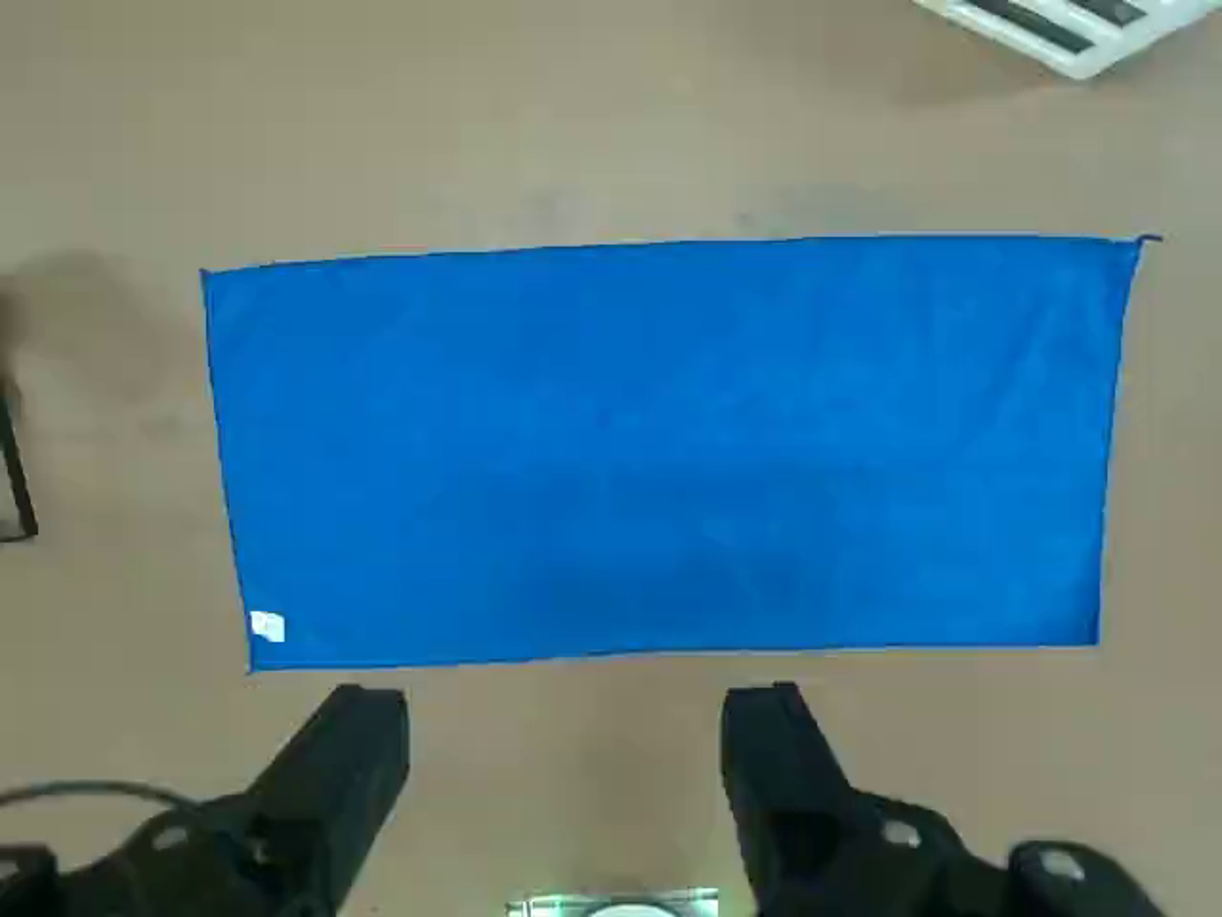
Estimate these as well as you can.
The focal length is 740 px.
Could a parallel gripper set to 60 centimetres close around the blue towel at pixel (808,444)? yes
